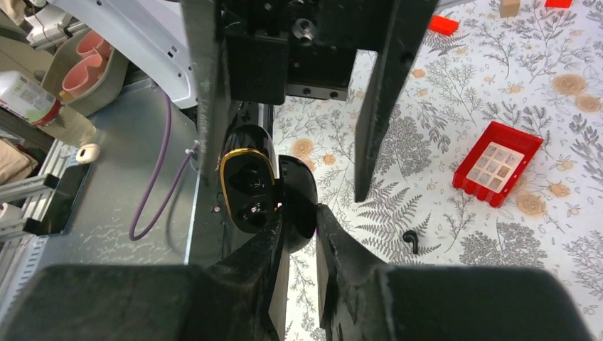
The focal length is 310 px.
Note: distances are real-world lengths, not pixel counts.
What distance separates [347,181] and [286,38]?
0.31 m

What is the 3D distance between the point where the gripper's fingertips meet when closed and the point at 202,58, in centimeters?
9.7

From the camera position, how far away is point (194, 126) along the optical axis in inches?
25.13

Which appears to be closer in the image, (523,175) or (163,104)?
(523,175)

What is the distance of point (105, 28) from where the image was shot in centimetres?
35.2

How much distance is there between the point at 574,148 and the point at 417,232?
0.23 m

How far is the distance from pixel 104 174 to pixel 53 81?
1.444 ft

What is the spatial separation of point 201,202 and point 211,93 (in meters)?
0.40

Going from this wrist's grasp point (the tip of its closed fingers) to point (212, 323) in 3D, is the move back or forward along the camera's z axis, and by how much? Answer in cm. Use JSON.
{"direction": "back", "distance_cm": 11.1}

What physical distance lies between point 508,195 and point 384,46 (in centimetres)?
33.1

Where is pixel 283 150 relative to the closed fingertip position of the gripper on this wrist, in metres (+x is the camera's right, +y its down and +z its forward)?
(-0.036, -0.060, 0.389)

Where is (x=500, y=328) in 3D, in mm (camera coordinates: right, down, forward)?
(19, 15, 29)

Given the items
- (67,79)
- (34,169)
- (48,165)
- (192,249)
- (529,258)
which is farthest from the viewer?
(34,169)

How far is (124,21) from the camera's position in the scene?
1.142ft

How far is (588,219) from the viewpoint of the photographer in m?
0.35

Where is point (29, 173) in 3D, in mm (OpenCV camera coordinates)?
(-975, -1, 1078)

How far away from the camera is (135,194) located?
595mm

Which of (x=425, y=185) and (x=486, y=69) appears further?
(x=486, y=69)

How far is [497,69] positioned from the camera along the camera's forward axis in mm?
487

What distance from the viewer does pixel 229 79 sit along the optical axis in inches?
8.19

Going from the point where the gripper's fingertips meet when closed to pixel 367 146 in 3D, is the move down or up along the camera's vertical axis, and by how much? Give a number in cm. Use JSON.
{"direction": "up", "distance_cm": 3.3}

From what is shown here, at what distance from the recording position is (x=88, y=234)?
1.900 feet

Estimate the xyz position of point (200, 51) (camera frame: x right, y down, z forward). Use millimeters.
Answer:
(-55, -65, 162)

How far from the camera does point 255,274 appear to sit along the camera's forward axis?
69mm

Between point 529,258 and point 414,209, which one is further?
point 414,209

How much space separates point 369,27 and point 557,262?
349 millimetres

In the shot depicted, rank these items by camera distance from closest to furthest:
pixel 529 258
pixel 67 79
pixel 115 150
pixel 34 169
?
pixel 529 258, pixel 115 150, pixel 67 79, pixel 34 169
